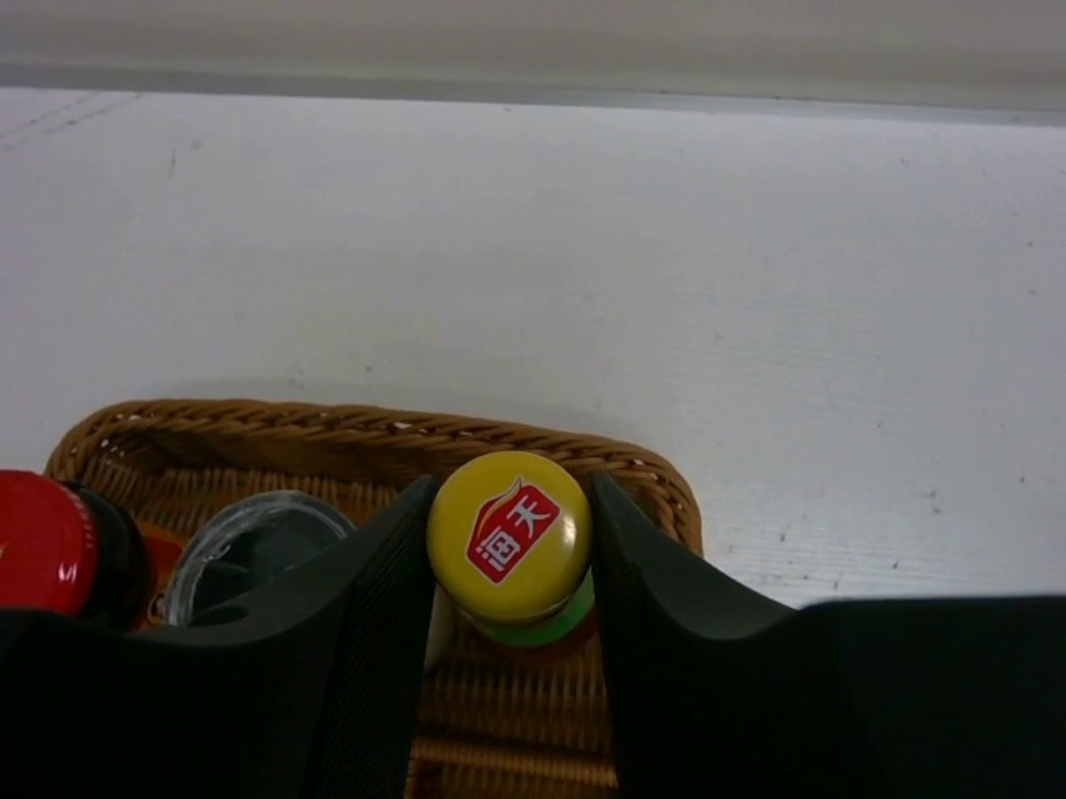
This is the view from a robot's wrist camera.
how far between the red-lidded dark jar at (72, 548) and the yellow-capped bottle at (508, 533)
(Unit: m) Answer: approx. 0.158 metres
Which object has the greater depth, the red-lidded dark jar at (72, 548) or the yellow-capped bottle at (508, 533)? Answer: the red-lidded dark jar
Looking at the yellow-capped bottle at (508, 533), how wide is it? (Unit: m) Answer: approx. 0.030 metres
